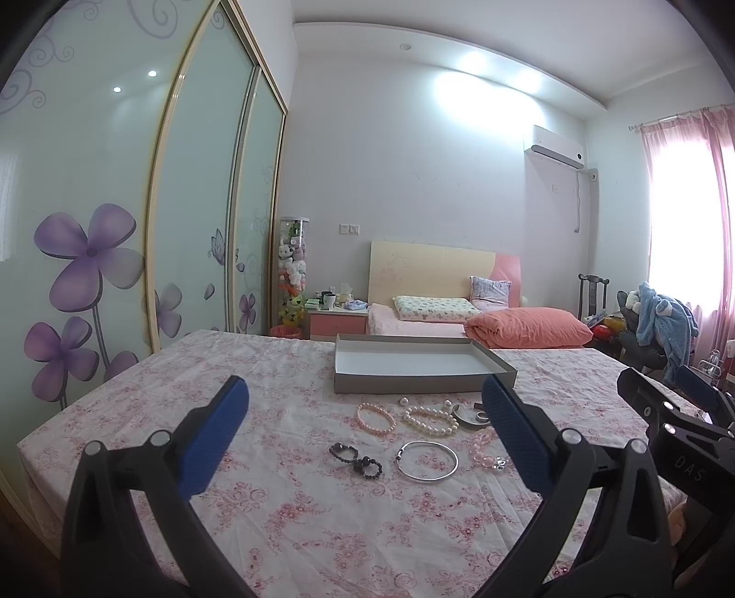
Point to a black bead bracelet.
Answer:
(356, 460)

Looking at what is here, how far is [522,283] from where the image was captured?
102.43 inches

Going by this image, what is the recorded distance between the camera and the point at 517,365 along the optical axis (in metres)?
0.566

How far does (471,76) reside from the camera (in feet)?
7.203

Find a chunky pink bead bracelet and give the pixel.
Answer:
[486,449]

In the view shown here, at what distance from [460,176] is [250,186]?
6.140 feet

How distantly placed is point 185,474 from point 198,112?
144.7 centimetres

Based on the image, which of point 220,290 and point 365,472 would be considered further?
point 220,290

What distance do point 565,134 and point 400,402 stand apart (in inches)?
146.40

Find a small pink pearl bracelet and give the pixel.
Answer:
(376, 418)

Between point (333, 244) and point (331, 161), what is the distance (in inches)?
30.61

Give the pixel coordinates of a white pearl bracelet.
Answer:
[430,419]

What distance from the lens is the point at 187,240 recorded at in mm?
1096

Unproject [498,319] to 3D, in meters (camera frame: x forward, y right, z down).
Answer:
(1.431, 0.720, 0.104)

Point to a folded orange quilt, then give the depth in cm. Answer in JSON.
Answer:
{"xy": [528, 327], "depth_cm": 132.7}

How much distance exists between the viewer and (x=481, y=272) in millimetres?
2469

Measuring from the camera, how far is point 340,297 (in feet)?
7.750

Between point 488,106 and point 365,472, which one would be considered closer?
point 365,472

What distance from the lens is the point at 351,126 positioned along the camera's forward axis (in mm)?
2271

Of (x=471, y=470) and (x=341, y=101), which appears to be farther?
(x=341, y=101)

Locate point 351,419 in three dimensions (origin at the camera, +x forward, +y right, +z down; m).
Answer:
(0.356, -0.021, 0.160)

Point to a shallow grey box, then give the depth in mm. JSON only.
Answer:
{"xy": [420, 381], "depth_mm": 427}

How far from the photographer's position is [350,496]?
219mm
